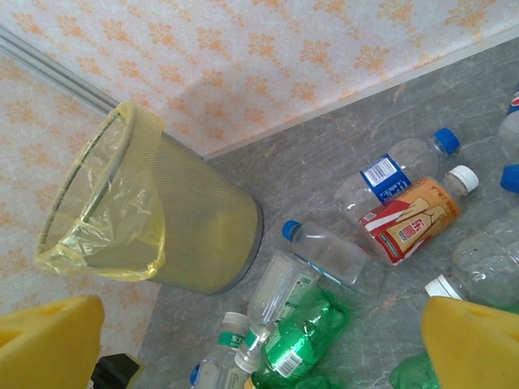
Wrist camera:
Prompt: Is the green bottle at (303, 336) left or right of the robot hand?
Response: It's right for the green bottle at (303, 336).

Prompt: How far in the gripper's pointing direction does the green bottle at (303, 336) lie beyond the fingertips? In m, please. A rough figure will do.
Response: The green bottle at (303, 336) is 0.18 m ahead.

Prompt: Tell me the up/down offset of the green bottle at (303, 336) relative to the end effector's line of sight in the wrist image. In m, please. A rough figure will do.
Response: Roughly 0.23 m down.

